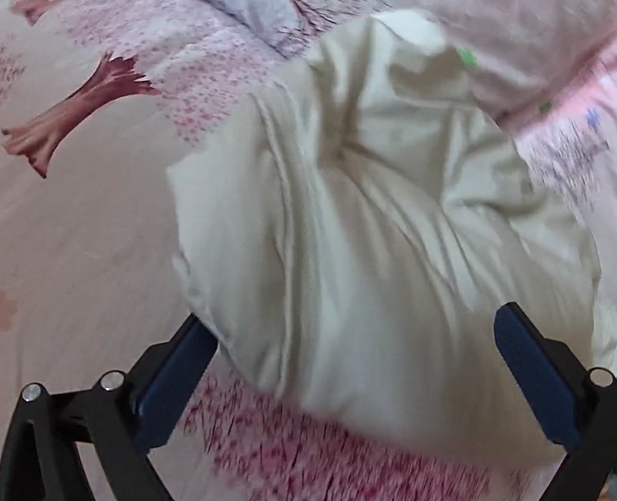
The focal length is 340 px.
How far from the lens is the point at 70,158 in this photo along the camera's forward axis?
12.9 cm

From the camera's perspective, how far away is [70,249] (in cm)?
11.8

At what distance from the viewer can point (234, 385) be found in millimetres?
142

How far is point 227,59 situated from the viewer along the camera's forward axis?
23.5 cm

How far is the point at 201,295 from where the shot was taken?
0.099 meters

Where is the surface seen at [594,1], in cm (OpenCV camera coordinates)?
(28.9, -25.5, 18.3)

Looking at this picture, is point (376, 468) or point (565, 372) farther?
point (376, 468)

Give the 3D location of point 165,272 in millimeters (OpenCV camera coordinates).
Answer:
(-65, 11, 146)

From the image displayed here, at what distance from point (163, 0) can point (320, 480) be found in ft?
1.144

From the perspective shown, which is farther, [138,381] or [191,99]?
[191,99]

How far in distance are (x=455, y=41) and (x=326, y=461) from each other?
1.059 ft

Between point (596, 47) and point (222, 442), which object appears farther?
point (596, 47)

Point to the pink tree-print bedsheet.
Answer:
[29, 242]

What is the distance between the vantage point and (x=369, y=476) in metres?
0.159

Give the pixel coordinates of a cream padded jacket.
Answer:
(386,214)

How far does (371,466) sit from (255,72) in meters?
0.288

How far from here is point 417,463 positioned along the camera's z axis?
181mm

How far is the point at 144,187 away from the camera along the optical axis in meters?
0.153

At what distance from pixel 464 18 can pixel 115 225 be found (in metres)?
0.300
